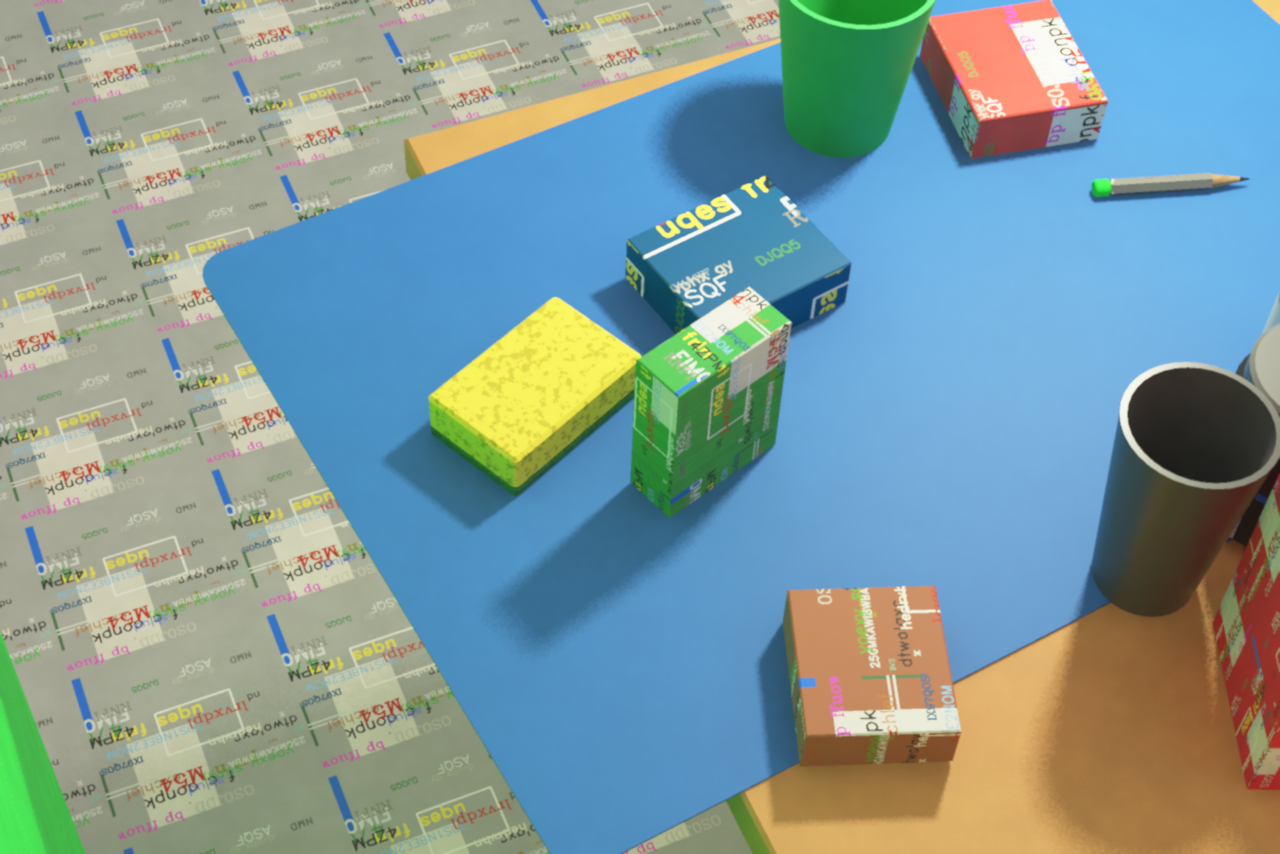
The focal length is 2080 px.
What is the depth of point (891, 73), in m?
1.102
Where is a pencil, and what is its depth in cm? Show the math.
Pixel: (1161, 184)
Endpoints: (1091, 188), (1248, 179)
Size in the image = √((1248 − 1091)² + (188 − 179)²) = 157 px
Physical size ≈ 9.0 cm
Distance from the camera = focal length × physical size ÷ size in the image = 2080 × 9.0 ÷ 157 = 119.2 cm
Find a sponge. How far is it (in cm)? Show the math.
Pixel: (534, 395)
Endpoints: (461, 456), (606, 332)
Size in the image = √((606 − 461)² + (456 − 332)²) = 191 px
Physical size ≈ 9.5 cm
Distance from the camera = focal length × physical size ÷ size in the image = 2080 × 9.5 ÷ 191 = 103.5 cm
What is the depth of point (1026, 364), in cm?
106.4
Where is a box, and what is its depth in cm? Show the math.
Pixel: (870, 676)
Endpoints: (868, 588), (875, 763)
Size in the image = √((875 − 868)² + (763 − 588)²) = 175 px
Physical size ≈ 8.0 cm
Distance from the camera = focal length × physical size ÷ size in the image = 2080 × 8.0 ÷ 175 = 95.1 cm
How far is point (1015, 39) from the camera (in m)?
1.176
